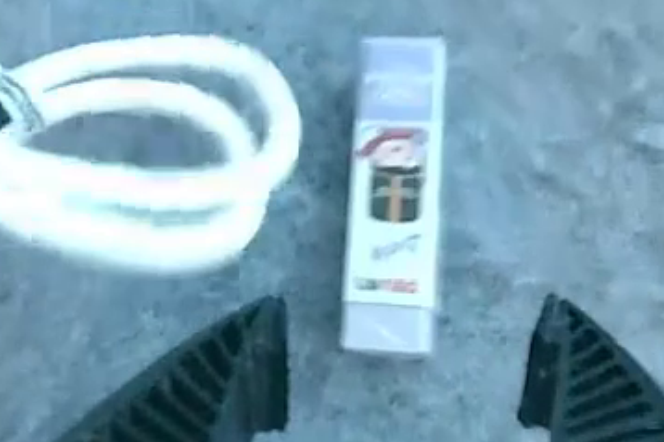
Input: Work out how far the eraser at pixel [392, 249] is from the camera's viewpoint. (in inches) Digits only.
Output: 6
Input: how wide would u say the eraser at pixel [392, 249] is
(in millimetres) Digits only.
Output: 17
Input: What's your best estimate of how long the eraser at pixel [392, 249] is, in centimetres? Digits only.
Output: 6
